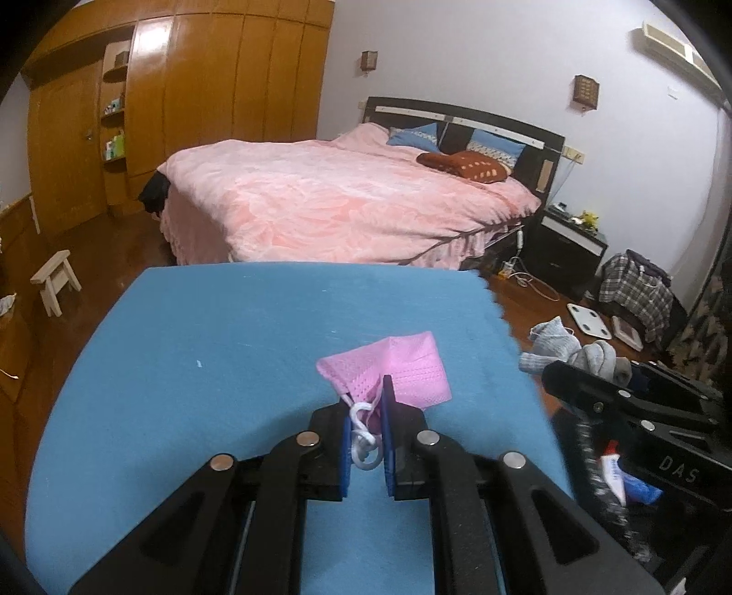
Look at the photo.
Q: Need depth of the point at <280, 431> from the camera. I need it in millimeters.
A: 215
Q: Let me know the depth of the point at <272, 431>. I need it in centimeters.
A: 21.5
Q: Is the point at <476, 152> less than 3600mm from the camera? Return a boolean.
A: true
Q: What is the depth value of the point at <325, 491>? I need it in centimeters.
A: 6.6
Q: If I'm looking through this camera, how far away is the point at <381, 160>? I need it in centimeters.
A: 136.1
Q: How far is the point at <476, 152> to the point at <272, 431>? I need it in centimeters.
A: 206.2
